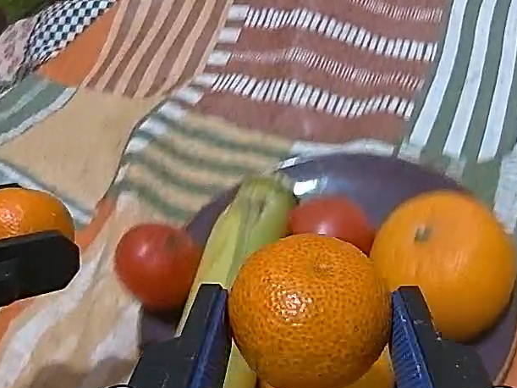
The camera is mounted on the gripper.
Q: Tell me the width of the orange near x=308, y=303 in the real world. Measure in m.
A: 0.034 m
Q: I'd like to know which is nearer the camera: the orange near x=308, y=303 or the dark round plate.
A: the orange
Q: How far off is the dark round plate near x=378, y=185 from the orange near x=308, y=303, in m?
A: 0.202 m
